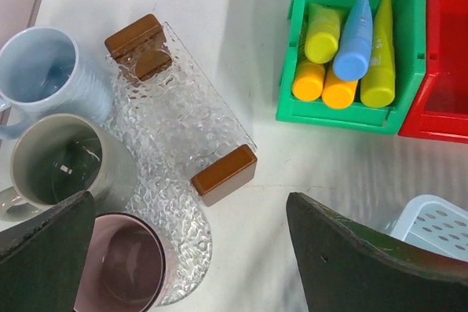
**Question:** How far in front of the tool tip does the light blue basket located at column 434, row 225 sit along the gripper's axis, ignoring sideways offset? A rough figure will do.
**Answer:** 6 centimetres more.

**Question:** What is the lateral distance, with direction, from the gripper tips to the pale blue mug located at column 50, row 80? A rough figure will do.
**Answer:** 17 centimetres to the left to line up with the pale blue mug located at column 50, row 80.

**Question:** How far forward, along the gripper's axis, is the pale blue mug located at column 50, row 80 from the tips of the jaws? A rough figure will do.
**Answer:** 26 centimetres more.

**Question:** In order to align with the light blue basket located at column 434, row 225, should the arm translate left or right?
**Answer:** Easy: right.

